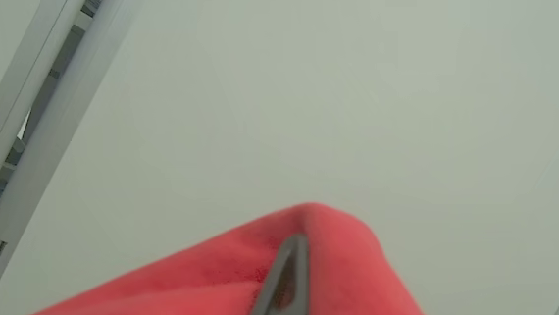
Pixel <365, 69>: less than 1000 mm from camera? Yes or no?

Yes

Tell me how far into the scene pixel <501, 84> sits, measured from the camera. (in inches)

The depth is 31.0 in.

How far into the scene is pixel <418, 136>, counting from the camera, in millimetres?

Depth: 729 mm.

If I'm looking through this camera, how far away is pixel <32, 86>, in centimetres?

Its depth is about 51.0 cm.

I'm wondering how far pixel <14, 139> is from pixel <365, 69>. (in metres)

Somewhere around 0.427 m.

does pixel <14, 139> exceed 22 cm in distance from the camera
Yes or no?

Yes

